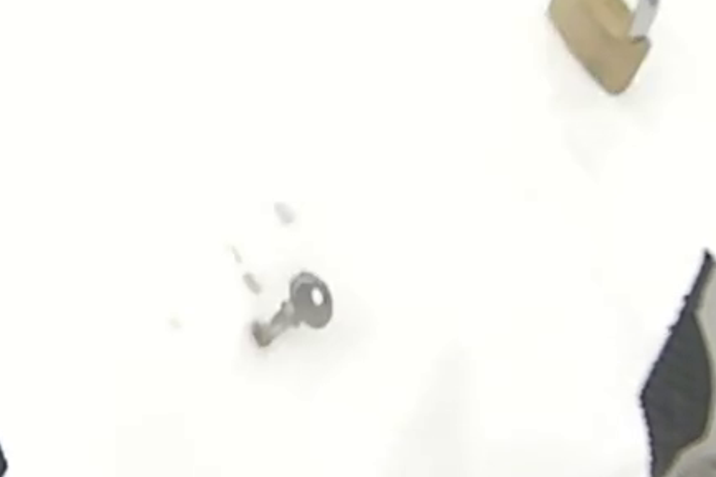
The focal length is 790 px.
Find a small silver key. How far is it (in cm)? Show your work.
Pixel: (296, 307)
Opposite edges: (267, 348), (326, 282)
Apparent size = sqrt((326 - 267)^2 + (348 - 282)^2) = 89 px
Actual size: about 3.2 cm
Depth = focal length * actual size / apparent size = 790 * 3.2 / 89 = 28.4 cm
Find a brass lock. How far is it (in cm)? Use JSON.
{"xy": [604, 14], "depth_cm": 28.0}
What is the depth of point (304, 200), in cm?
30.3
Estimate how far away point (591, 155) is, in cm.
29.9
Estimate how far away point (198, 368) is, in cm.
28.8
